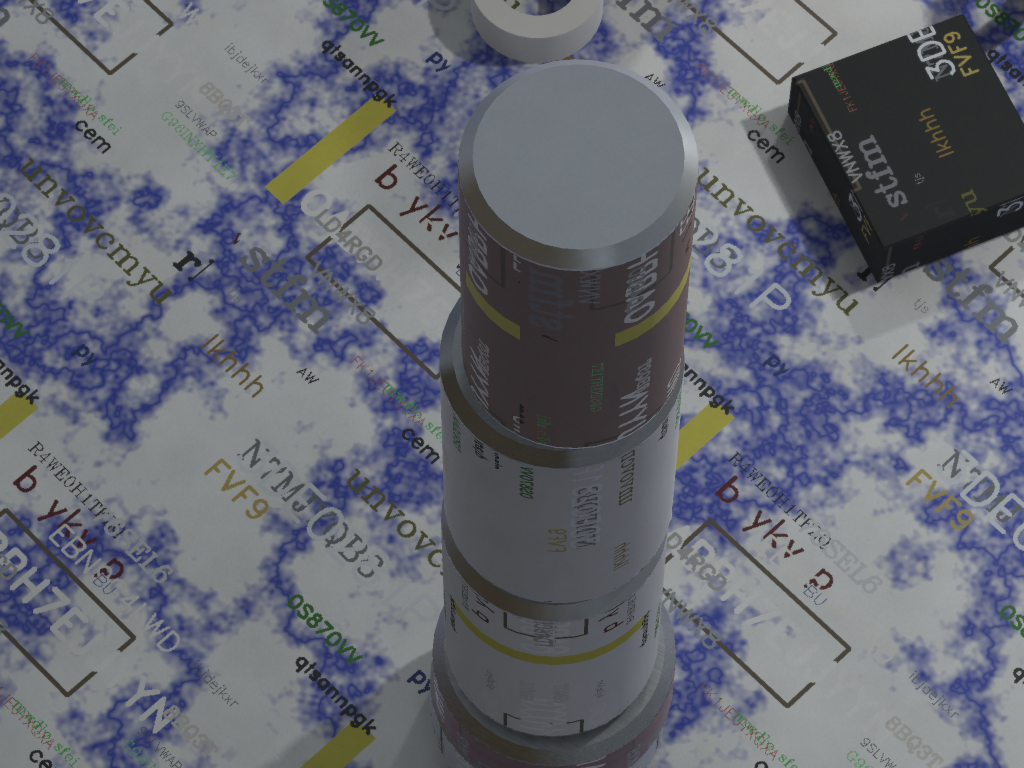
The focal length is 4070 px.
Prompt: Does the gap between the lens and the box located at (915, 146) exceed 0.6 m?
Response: yes

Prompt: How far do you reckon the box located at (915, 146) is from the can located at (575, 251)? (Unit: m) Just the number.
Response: 0.48

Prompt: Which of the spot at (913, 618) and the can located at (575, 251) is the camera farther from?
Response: spot at (913, 618)

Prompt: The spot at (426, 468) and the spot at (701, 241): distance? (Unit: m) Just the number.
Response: 0.14

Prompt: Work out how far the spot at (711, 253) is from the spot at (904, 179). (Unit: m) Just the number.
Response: 0.08

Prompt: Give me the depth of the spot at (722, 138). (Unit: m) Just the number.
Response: 1.59

